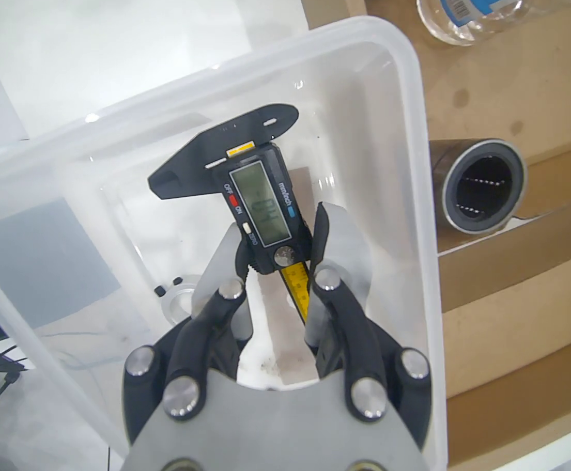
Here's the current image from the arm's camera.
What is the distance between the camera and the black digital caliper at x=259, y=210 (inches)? 4.3 in.
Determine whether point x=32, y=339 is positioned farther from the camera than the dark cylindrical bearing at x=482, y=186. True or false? False.
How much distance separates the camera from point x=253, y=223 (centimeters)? 11.2 cm.
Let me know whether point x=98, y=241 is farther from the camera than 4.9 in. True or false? True.
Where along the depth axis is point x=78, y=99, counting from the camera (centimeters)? 15.2 cm.
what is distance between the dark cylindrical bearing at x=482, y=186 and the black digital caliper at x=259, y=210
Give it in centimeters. 13.1 cm.
